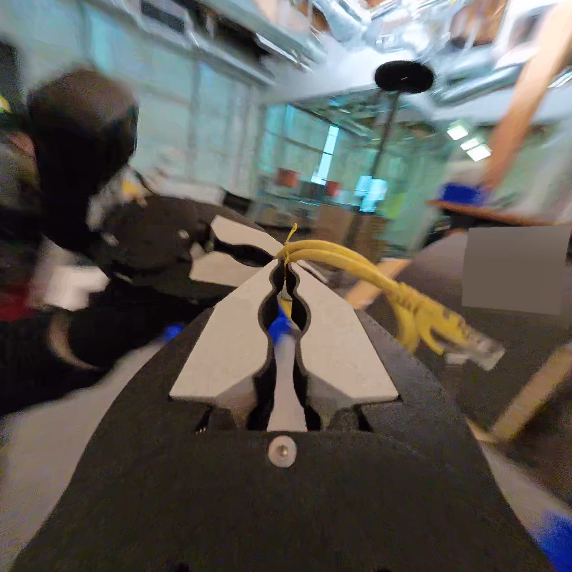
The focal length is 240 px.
The distance from the camera to point (127, 198) is 16.4 cm.
The depth of point (439, 158) is 410.4 cm.
Relative to the camera, point (85, 134) sits at a depth of 9.3 cm.
The distance from the camera to point (567, 381) is 69.9 cm.
Behind point (328, 248), at a greater camera distance, sits point (565, 370), by 21.1 cm.
The estimated depth of point (351, 99) from the camera is 420.4 cm.
